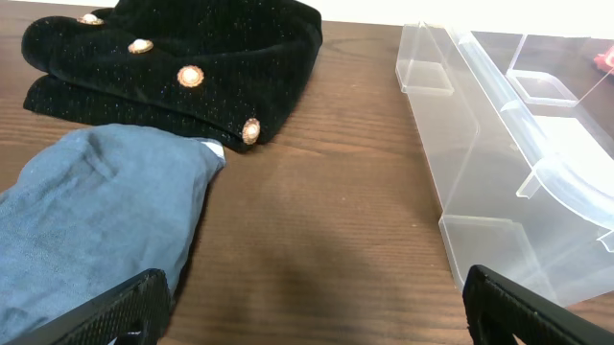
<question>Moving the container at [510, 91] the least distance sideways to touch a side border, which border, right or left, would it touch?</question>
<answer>Right</answer>
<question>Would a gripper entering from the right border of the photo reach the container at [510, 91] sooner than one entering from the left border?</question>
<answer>Yes</answer>
